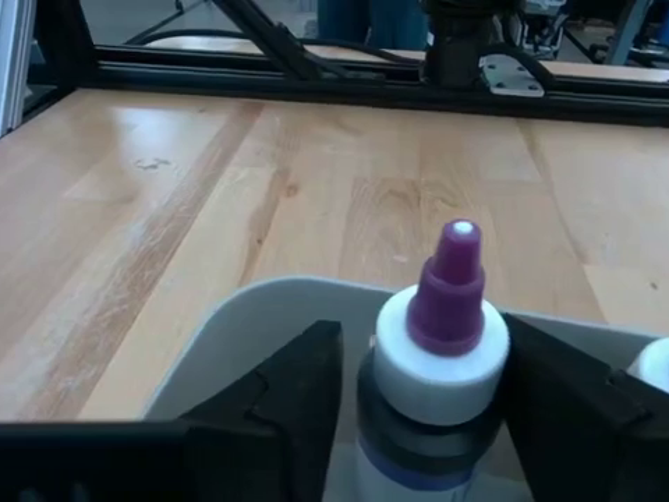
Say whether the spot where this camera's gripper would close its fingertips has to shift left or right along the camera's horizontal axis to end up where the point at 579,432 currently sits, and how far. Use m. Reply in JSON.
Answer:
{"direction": "right", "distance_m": 0.017}

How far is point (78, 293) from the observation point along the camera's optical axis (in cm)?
24.1

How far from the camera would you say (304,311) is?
13.0 cm

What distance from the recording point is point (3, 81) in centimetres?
37.9

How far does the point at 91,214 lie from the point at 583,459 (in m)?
0.301

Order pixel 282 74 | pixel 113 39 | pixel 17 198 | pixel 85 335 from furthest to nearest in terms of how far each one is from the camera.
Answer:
pixel 113 39, pixel 282 74, pixel 17 198, pixel 85 335

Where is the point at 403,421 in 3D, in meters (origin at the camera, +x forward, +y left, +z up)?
(0.086, -0.013, -0.033)

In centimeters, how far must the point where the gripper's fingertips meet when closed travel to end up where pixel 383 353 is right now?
2.7

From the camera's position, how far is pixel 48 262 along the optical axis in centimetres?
26.0

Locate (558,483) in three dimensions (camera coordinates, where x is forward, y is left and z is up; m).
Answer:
(0.073, -0.038, -0.039)

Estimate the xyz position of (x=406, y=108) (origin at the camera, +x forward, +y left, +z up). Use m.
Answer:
(0.418, -0.068, 0.133)

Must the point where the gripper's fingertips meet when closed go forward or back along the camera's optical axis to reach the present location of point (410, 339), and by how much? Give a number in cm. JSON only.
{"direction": "back", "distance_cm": 2.5}

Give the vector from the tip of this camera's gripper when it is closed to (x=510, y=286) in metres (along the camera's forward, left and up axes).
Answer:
(0.133, -0.077, 0.000)

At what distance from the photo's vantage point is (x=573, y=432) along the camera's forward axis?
0.222ft

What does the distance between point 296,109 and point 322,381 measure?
1.221 feet

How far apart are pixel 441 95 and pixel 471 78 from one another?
0.107ft

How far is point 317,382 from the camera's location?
7.7 cm

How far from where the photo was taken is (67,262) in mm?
260

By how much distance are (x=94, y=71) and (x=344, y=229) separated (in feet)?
1.060

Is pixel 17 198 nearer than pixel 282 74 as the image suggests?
Yes

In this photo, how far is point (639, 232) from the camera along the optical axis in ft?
0.908

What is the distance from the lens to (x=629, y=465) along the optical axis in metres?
0.055

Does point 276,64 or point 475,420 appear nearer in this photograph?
point 475,420

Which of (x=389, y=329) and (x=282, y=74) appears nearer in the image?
(x=389, y=329)

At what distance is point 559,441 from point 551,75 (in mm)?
416

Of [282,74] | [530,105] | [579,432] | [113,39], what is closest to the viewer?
[579,432]

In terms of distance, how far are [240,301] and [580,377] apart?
0.083m
